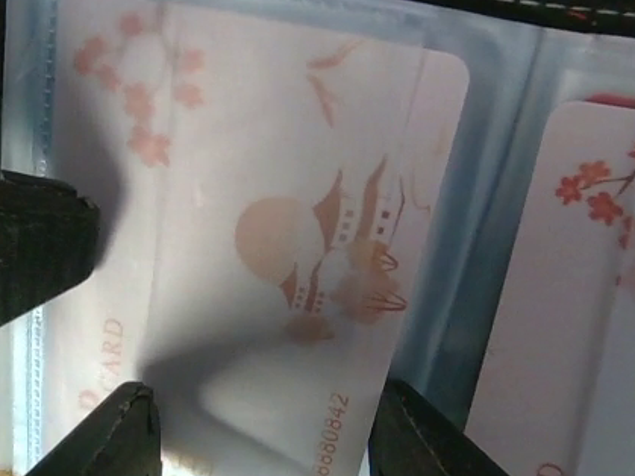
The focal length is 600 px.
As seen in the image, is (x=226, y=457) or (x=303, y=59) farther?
(x=226, y=457)

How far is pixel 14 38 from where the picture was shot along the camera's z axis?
0.082m

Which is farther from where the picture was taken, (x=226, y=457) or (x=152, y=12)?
(x=226, y=457)

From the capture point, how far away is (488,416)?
0.299 feet

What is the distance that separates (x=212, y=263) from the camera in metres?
0.087

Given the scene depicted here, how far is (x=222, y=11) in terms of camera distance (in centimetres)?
7.7

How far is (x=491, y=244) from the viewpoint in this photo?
85mm

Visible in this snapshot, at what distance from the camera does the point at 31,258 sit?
0.074 m

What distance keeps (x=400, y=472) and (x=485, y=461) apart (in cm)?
1.7

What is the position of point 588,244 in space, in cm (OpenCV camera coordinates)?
(3.5, 0.1, 8.1)

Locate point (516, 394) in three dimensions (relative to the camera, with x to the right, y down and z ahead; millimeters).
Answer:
(28, 23, 89)

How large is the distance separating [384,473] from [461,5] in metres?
0.067

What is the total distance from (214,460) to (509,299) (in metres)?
0.053

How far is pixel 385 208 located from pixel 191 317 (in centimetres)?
3.4

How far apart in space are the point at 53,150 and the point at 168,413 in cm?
4.6

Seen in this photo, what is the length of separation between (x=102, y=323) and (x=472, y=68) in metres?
0.067

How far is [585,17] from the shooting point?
75 millimetres

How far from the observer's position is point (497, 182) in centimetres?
8.2

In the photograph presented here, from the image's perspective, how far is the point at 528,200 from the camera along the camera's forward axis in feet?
0.268

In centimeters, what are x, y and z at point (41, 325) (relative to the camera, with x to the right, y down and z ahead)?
(-4.7, 1.5, 9.7)
